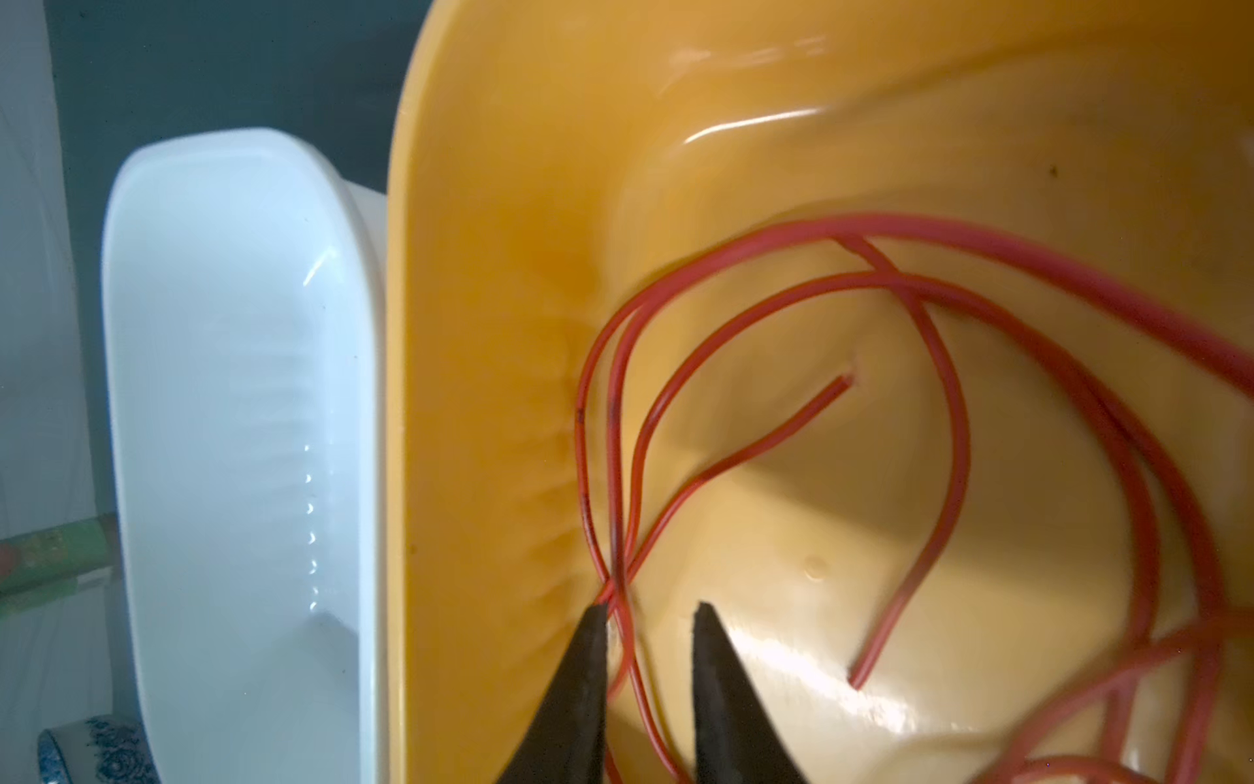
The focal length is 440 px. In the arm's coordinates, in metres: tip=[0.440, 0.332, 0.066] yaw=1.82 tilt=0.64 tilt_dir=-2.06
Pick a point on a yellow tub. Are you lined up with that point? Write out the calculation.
Yellow tub: pixel (607, 134)
Spot straight below the gripper: (708, 555)
Error right in the picture ~ -0.017 m
Error up in the picture ~ 0.107 m
Picture right, in the arm's axes = (cos(yaw), sin(yaw)) = (cos(1.82), sin(1.82)) = (-0.247, 0.969)
Picture up, in the arm's axes = (-sin(yaw), cos(yaw)) = (-0.969, -0.247)
Move = error right * picture right + error up * picture up = -0.017 * (-0.247, 0.969) + 0.107 * (-0.969, -0.247) = (-0.099, -0.043) m
Goal = tip + move = (0.440, 0.332) + (-0.099, -0.043) = (0.341, 0.289) m
Distance to move = sqrt((-0.099)**2 + (-0.043)**2) = 0.108 m
Lined up (within 0.02 m)? 0.108 >= 0.02, so no
